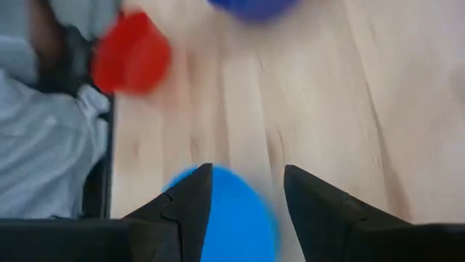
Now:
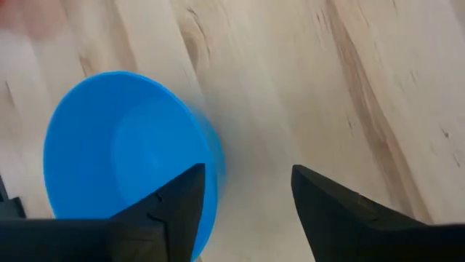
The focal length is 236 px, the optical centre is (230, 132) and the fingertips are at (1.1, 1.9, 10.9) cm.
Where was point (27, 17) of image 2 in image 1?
[166, 99]
